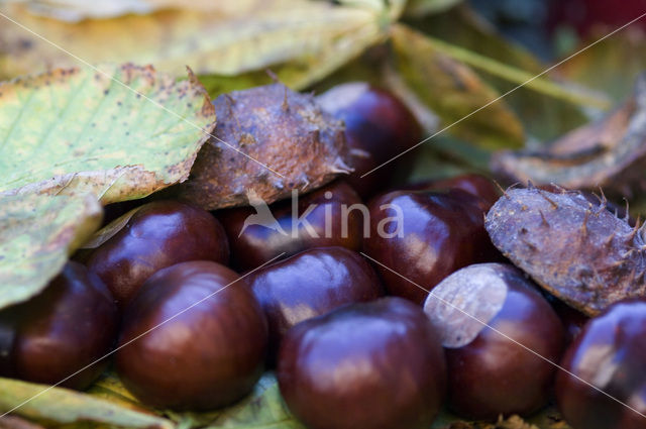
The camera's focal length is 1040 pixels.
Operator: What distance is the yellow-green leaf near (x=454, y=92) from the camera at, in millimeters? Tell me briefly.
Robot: Maybe 315 millimeters.
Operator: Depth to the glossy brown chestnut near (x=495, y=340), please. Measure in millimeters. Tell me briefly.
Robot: Maybe 202 millimeters.
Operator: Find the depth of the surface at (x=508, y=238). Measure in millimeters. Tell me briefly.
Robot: I'd say 215 millimeters.
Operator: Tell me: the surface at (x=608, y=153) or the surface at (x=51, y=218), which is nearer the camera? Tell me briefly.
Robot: The surface at (x=51, y=218) is closer to the camera.
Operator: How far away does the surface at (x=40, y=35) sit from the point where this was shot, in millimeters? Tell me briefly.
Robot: About 304 millimeters.
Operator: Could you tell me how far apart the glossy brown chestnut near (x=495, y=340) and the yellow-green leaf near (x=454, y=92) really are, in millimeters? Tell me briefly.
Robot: Approximately 129 millimeters.
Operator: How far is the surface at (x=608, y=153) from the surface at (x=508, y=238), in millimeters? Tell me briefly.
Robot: Best guess: 90 millimeters.
